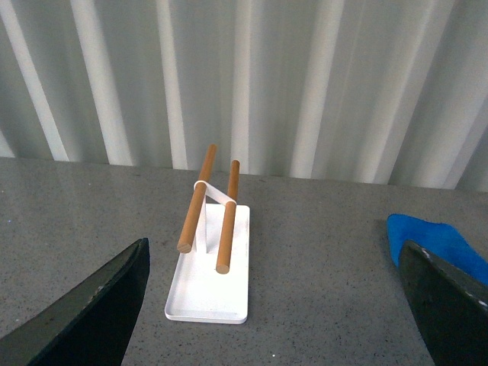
[request] Give the up/down error between the gripper's forward axis and the tray at pixel <206, 301>, measured in the wrist camera view.
A. up by 269 mm
B. down by 269 mm
[reply] B. down by 269 mm
[request] How much reach is still needed along the approach axis to get level with the tray at pixel <206, 301>?
A. 201 mm
B. 324 mm
C. 524 mm
[reply] A. 201 mm
[request] Would you say the tray at pixel <206, 301> is left or right of the gripper?
A. left
B. right
[reply] A. left
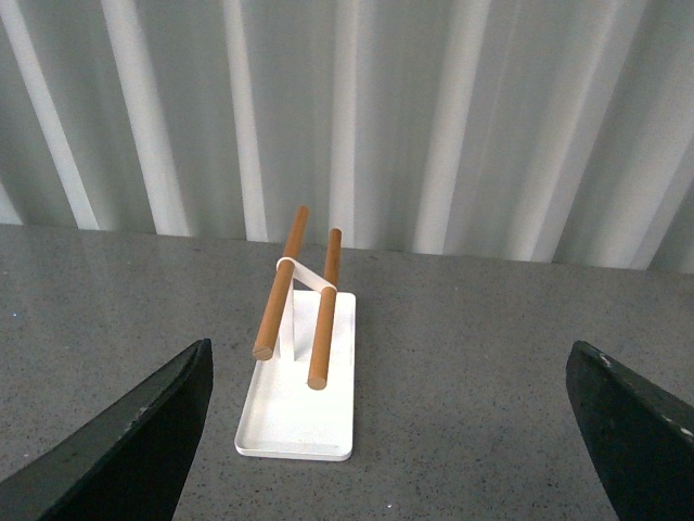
[request] Give the up/down error between the gripper's forward axis and the tray at pixel <298, 417>, measured in the wrist camera view.
A. up by 269 mm
B. down by 269 mm
[reply] B. down by 269 mm
[request] How much reach is still needed along the approach axis to get level with the tray at pixel <298, 417>?
A. 215 mm
B. 415 mm
C. 111 mm
D. 57 mm
[reply] A. 215 mm
[request] Would you say the tray at pixel <298, 417> is left or right of the gripper?
A. right
B. left
[reply] B. left
